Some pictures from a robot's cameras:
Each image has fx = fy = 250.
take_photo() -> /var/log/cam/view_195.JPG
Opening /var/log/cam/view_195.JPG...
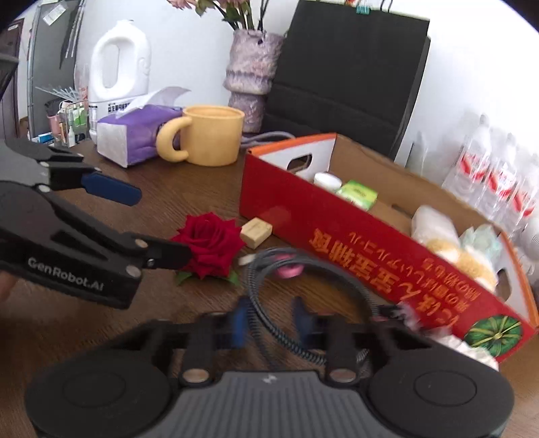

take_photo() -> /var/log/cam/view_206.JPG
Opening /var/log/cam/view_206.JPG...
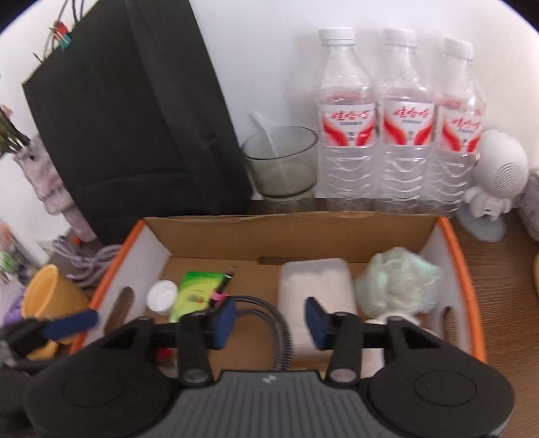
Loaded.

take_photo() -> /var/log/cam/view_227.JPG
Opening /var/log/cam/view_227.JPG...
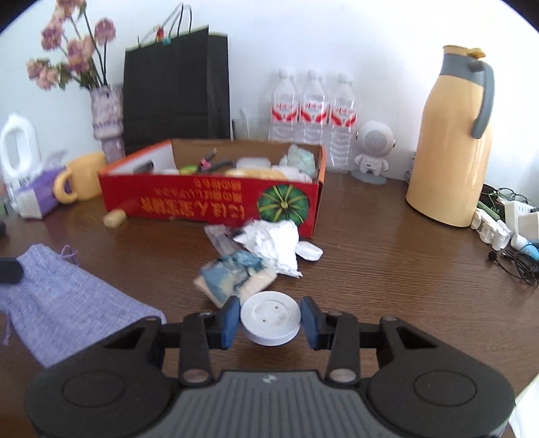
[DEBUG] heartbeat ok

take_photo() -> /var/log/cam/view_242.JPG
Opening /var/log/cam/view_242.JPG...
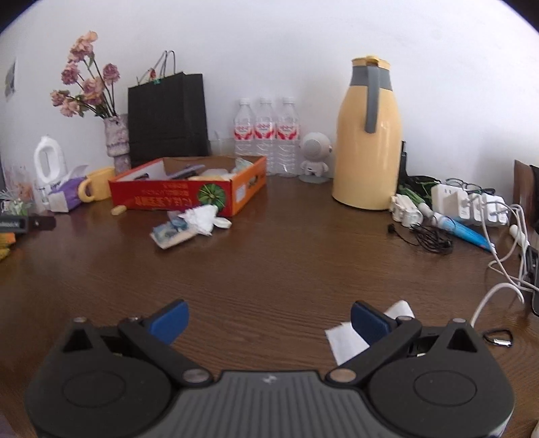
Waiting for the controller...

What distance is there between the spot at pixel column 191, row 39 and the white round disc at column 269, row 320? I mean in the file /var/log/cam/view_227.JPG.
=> About 55.5 centimeters, straight-line.
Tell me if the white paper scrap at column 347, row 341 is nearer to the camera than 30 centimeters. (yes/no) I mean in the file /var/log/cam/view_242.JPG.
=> yes
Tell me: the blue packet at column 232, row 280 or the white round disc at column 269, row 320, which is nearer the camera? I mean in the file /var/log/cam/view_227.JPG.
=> The white round disc sits closer.
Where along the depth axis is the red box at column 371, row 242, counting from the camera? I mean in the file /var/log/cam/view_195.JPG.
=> Roughly 19.1 centimeters.
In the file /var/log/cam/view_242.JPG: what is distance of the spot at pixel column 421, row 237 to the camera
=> That's 38.4 centimeters.
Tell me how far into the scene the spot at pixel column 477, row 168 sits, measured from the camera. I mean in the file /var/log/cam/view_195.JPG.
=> It's 30.8 centimeters away.
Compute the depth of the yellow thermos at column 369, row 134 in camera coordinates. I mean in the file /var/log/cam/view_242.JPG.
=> I'd estimate 41.4 centimeters.
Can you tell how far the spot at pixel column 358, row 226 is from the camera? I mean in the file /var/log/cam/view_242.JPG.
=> Depth: 42.7 centimeters.
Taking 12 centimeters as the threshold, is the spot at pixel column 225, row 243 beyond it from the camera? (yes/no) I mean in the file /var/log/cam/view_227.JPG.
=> yes
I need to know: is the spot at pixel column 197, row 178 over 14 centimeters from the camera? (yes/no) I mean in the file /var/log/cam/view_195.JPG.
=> yes
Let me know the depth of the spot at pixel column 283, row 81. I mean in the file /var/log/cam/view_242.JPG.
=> 60.3 centimeters from the camera.
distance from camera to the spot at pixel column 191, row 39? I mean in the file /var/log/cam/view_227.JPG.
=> Roughly 37.5 centimeters.
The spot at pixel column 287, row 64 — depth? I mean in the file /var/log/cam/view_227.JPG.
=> Around 46.7 centimeters.
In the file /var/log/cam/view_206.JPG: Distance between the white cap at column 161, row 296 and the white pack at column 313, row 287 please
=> Approximately 17.3 centimeters.
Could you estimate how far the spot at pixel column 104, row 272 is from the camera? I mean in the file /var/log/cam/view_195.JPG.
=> It's roughly 8.3 centimeters from the lens.
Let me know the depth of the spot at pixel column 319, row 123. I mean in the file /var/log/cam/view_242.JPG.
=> Estimated at 63.8 centimeters.
